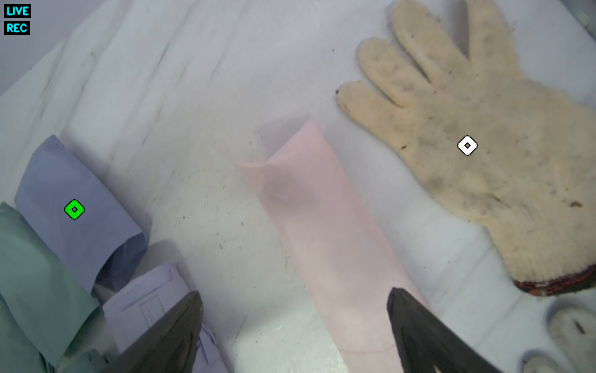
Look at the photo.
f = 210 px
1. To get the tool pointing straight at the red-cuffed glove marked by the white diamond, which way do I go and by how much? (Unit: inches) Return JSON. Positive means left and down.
{"left_in": -4.8, "down_in": -1.7}
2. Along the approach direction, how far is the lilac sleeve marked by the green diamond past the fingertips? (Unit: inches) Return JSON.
{"answer_in": 4.5}
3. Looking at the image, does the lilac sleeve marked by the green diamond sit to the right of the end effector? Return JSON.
{"answer": false}
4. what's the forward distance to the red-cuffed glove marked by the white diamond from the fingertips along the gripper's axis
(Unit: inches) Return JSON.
{"answer_in": 3.3}
